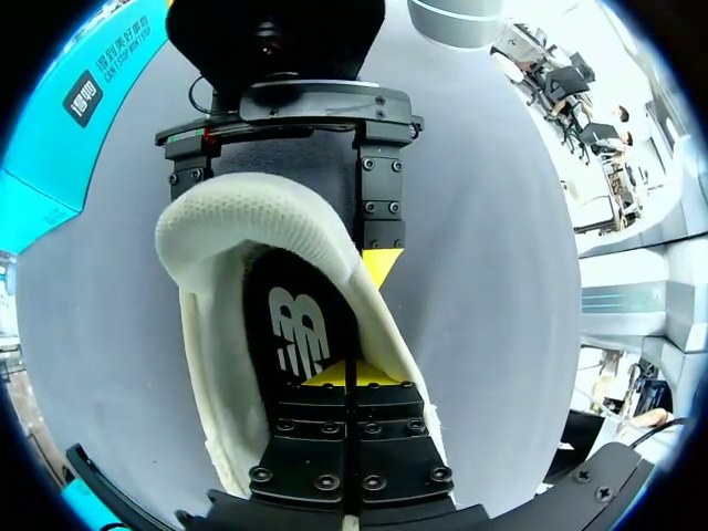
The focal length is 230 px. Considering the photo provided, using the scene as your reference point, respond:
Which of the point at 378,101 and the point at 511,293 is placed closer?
the point at 378,101

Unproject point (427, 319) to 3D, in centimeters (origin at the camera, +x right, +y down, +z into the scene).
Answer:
(5.7, 3.7, 17.0)

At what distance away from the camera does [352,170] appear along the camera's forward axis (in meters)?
0.168

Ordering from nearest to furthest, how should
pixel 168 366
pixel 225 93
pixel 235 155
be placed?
pixel 225 93 < pixel 168 366 < pixel 235 155

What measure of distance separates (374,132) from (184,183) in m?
0.093

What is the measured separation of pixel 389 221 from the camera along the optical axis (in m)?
0.105

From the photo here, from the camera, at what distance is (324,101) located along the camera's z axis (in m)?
0.078

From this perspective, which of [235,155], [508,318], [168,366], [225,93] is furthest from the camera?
[508,318]

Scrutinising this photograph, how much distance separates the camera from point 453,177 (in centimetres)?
19.1

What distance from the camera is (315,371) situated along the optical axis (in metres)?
0.116

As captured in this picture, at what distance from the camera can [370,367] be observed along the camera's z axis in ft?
0.353

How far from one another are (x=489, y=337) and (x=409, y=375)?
13.4cm

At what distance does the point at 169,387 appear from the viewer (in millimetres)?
119

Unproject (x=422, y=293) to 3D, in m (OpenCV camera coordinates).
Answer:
(0.053, 0.017, 0.171)

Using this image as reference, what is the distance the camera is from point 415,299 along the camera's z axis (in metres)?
0.169

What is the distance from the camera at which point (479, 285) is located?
0.608ft

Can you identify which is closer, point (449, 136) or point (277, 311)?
point (277, 311)

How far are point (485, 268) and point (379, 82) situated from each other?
0.218 m

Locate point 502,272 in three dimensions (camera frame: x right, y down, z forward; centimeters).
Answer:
(14.7, 0.2, 19.4)

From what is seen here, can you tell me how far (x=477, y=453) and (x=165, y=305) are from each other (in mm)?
329

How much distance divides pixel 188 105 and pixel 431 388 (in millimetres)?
340

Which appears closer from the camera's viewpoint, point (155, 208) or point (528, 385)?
point (155, 208)
